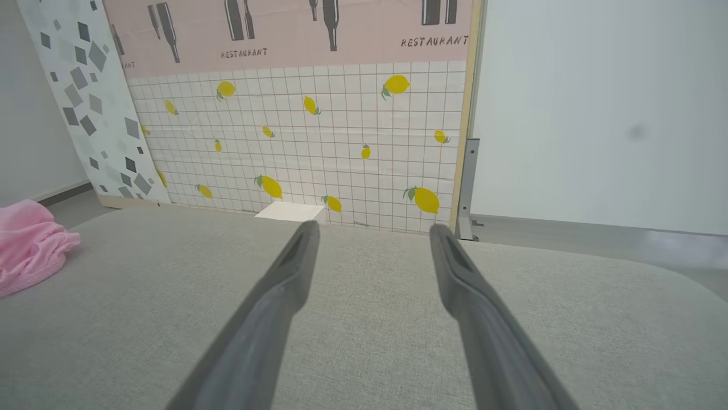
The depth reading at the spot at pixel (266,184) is 105.5cm.
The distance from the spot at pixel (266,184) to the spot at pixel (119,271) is 70.8cm.
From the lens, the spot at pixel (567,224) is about 96.2cm away.
